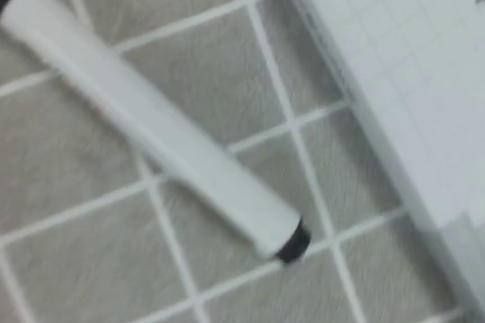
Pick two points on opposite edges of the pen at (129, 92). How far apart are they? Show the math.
Real size ≈ 1.5 cm
Endpoints: (107, 118), (143, 77)
Size in pixels = sqrt((143 - 107)^2 + (118 - 77)^2) = 55 px
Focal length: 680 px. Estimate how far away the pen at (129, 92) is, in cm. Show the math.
Distance = focal length * real size / size in pixels = 680 * 1.5 / 55 = 18.5 cm
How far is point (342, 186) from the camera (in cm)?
21.7
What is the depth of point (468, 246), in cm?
21.2
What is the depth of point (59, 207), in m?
0.20
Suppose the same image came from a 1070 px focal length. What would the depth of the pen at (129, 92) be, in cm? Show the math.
Distance = focal length * real size / size in pixels = 1070 * 1.5 / 55 = 29.2 cm
